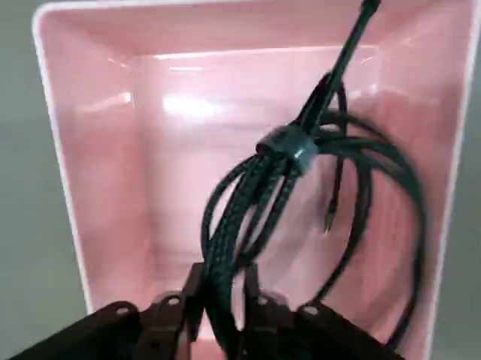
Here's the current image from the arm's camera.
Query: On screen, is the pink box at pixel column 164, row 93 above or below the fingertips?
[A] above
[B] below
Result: [A] above
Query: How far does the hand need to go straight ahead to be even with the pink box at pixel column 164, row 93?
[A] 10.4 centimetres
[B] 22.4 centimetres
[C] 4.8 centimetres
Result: [A] 10.4 centimetres
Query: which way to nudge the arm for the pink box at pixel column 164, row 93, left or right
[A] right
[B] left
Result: [B] left
